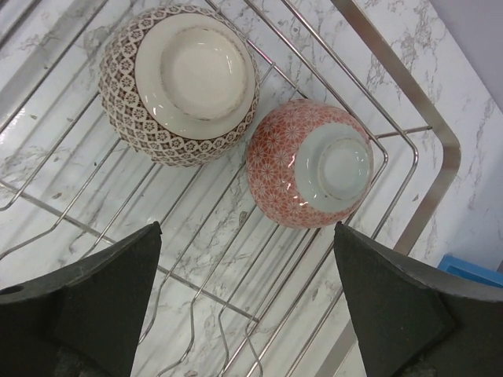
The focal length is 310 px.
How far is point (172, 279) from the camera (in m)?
0.279
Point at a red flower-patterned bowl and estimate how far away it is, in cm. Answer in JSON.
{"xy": [310, 159], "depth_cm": 22.6}
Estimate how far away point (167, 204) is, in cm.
26.8
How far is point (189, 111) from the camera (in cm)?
17.6
